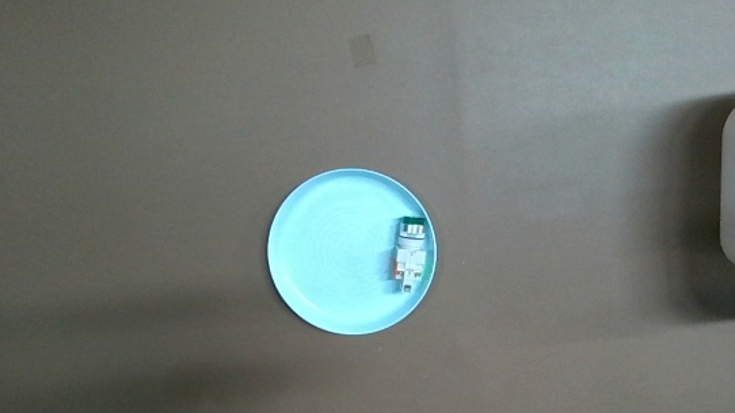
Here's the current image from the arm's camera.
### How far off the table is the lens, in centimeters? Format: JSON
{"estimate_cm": 58.5}

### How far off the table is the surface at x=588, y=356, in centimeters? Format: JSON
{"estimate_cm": 0.0}

